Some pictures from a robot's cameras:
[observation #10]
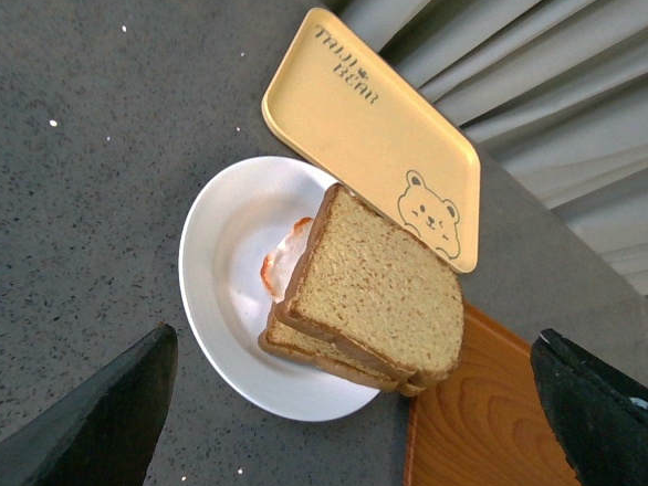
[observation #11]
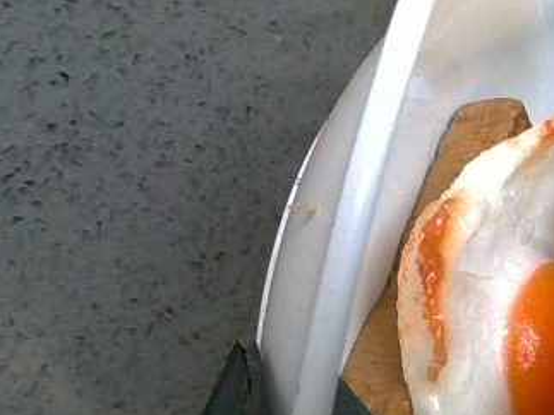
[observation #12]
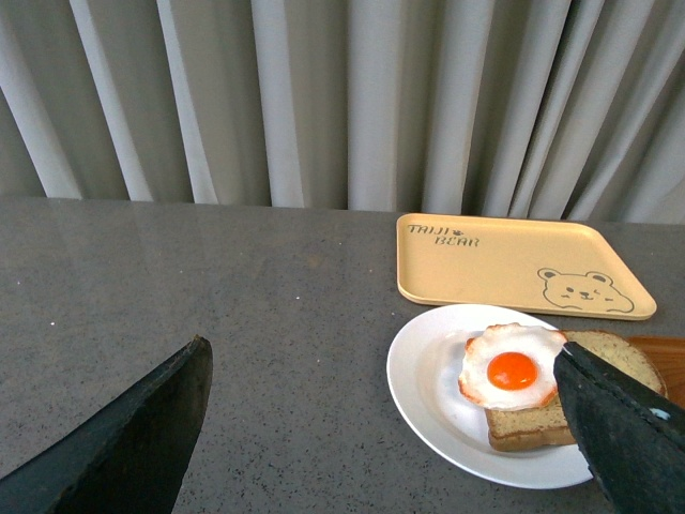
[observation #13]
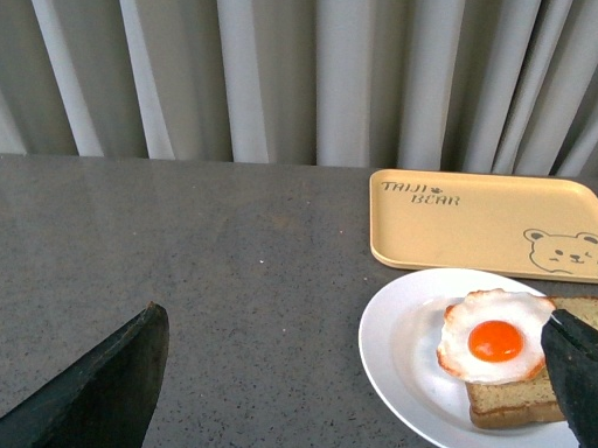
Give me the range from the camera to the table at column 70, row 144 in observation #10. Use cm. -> Seen from the camera, the table at column 70, row 144 in observation #10 lies at a depth of 28.5 cm.
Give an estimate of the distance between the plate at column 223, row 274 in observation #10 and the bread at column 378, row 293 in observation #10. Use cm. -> The 3D distance between the plate at column 223, row 274 in observation #10 and the bread at column 378, row 293 in observation #10 comes to 11.0 cm.
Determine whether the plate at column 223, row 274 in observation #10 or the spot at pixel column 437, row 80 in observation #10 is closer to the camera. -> Comparing the plate at column 223, row 274 in observation #10 with the spot at pixel column 437, row 80 in observation #10, the nearer to the camera is the plate at column 223, row 274 in observation #10.
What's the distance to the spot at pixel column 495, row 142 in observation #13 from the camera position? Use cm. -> Measured from the camera, the spot at pixel column 495, row 142 in observation #13 is 67.7 cm away.
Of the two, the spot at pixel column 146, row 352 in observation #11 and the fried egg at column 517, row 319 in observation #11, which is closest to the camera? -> For the spot at pixel column 146, row 352 in observation #11 versus the fried egg at column 517, row 319 in observation #11, closer to the camera is the fried egg at column 517, row 319 in observation #11.
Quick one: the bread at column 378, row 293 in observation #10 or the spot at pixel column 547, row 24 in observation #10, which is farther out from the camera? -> From the camera's viewpoint, the farther of the spot at pixel column 547, row 24 in observation #10 and the bread at column 378, row 293 in observation #10 is the spot at pixel column 547, row 24 in observation #10.
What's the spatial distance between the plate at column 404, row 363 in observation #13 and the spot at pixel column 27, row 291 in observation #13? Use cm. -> Measured point to point, the plate at column 404, row 363 in observation #13 and the spot at pixel column 27, row 291 in observation #13 are 38.9 cm apart.
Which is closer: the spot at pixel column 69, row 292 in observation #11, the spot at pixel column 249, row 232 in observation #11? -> Comparing how far the spot at pixel column 69, row 292 in observation #11 and the spot at pixel column 249, row 232 in observation #11 are from the camera, the nearer is the spot at pixel column 69, row 292 in observation #11.
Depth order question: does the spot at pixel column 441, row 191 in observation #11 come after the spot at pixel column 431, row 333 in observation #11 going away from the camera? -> yes
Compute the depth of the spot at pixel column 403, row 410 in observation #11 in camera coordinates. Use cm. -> The spot at pixel column 403, row 410 in observation #11 appears at a camera distance of 12.2 cm.
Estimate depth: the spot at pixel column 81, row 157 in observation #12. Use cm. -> The z-distance from the camera to the spot at pixel column 81, row 157 in observation #12 is 73.4 cm.
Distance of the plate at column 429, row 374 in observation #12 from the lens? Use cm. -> Measured from the camera, the plate at column 429, row 374 in observation #12 is 40.5 cm away.
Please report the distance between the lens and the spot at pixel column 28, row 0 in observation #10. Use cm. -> The spot at pixel column 28, row 0 in observation #10 lies at roughly 30.6 cm from the camera.
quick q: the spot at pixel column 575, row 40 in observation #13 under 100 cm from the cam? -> yes
